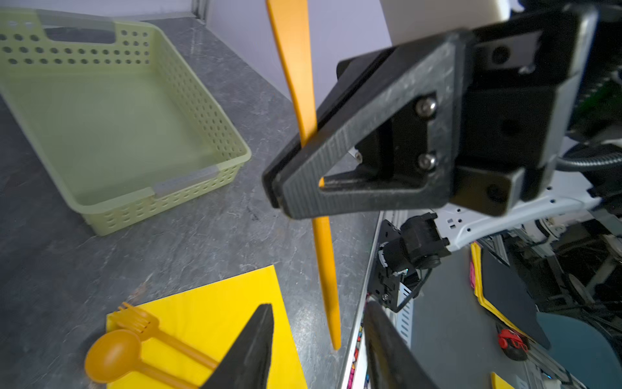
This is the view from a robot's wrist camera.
Query: How far does the camera sit from point (192, 292)?
Result: 290 mm
Query: Can you measure the pale green perforated basket near (216, 169) to point (428, 229)?
Result: 367 mm
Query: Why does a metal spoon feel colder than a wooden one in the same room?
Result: Metal conducts heat away from your hand faster than wood does.
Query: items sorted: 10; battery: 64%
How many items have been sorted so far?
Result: 10 items have been sorted.
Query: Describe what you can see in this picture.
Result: A black robot gripper holds a long orange utensil upright above a dark grey table with a pale green basket, a yellow sheet and more orange utensils on it.
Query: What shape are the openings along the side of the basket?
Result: Small and roundish
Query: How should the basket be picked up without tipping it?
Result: Grip it firmly by the rim and keep it level while lifting.
